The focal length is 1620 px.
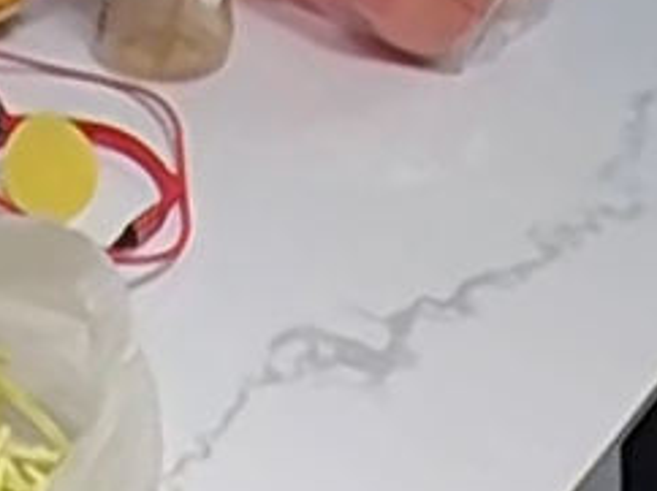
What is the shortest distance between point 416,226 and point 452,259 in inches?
1.40

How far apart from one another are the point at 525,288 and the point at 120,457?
262mm

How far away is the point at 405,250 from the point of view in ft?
3.234

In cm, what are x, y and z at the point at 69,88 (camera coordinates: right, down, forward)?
(-13.9, -8.4, 85.9)

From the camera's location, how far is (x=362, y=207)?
963 mm

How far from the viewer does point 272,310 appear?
3.320 feet

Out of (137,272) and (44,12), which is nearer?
(137,272)

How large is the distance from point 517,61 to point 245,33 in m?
0.154

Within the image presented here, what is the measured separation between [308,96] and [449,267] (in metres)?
0.156

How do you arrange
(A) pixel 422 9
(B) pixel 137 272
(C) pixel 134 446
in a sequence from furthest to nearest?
(A) pixel 422 9, (B) pixel 137 272, (C) pixel 134 446

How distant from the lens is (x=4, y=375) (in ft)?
1.981

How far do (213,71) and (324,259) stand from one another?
0.492ft

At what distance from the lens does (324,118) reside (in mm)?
915

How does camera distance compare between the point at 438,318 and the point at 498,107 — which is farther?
the point at 498,107

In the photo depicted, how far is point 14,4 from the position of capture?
867mm

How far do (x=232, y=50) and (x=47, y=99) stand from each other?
11.5 centimetres

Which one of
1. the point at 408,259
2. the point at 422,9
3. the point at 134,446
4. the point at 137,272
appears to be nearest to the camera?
the point at 134,446

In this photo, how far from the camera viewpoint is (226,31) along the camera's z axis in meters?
0.901

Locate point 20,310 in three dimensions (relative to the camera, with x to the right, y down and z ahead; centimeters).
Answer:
(-11.5, 2.5, 60.3)

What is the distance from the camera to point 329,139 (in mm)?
926

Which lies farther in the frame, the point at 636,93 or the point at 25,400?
the point at 636,93

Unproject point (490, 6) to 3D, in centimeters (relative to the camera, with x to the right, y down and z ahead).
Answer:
(8.7, -12.9, 88.3)

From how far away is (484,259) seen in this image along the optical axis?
3.249 feet
